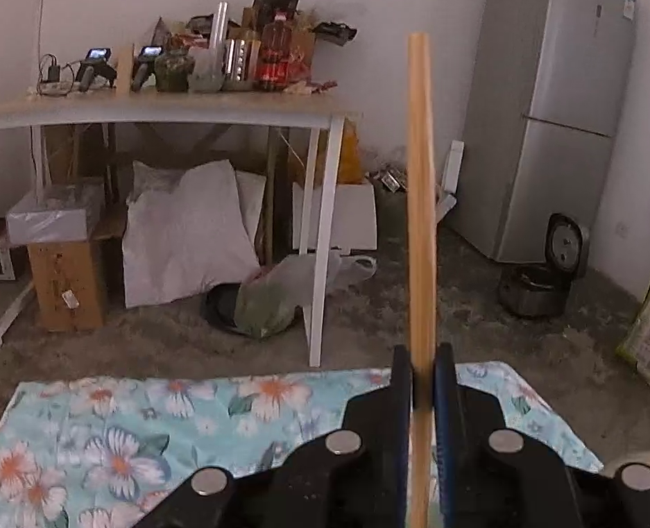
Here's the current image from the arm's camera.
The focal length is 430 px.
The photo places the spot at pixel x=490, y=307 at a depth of 5.4 feet.
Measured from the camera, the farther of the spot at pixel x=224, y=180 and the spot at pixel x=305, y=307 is the spot at pixel x=224, y=180.
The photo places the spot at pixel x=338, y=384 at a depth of 1.3 feet.
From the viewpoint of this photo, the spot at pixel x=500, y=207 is 6.4 feet away.
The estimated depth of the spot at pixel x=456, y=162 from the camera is 7.1 feet.
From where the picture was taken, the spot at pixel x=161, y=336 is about 4.3 feet away.
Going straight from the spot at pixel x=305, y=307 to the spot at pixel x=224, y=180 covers 1.9 feet.
